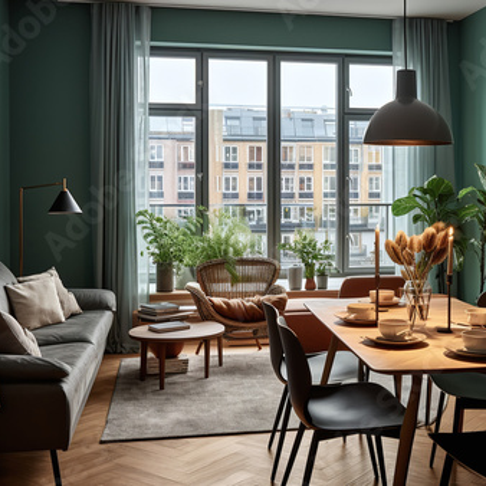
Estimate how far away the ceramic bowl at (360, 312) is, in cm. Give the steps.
Edge pixels: (346, 311), (375, 311)
Physical span ≈ 13.4 cm
Span in the image = 375 − 346 = 29 px
Focal length ≈ 680 px
Distance from the camera = focal length × physical span ÷ span in the image = 680 × 13.4 ÷ 29 = 314.2 cm
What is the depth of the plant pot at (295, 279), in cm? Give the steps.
Edge pixels: (295, 265), (295, 290)
Physical span ≈ 24.2 cm
Span in the image = 290 − 265 = 25 px
Distance from the camera = focal length × physical span ÷ span in the image = 680 × 24.2 ÷ 25 = 658.2 cm
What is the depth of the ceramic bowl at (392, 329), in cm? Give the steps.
Edge pixels: (378, 328), (410, 328)
Physical span ≈ 12.7 cm
Span in the image = 410 − 378 = 32 px
Distance from the camera = focal length × physical span ÷ span in the image = 680 × 12.7 ÷ 32 = 269.9 cm
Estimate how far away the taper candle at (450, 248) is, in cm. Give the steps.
Edge pixels: (451, 226), (449, 276)
Physical span ≈ 20.9 cm
Span in the image = √((451 − 449)² + (276 − 226)²) = 50 px
Distance from the camera = focal length × physical span ÷ span in the image = 680 × 20.9 ÷ 50 = 284.2 cm
